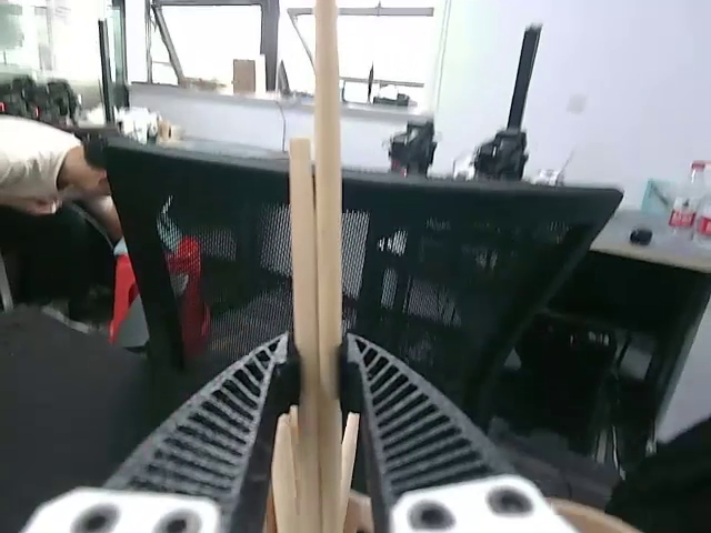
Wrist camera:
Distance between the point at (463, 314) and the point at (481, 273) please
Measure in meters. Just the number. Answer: 0.059
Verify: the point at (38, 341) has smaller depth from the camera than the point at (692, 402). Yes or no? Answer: yes
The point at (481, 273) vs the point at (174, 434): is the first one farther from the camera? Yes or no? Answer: yes
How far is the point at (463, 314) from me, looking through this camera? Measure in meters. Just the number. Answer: 0.523
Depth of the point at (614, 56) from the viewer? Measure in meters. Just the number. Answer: 1.815
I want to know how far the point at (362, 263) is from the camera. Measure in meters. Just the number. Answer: 0.450
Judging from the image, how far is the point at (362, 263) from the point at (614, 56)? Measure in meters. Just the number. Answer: 1.812
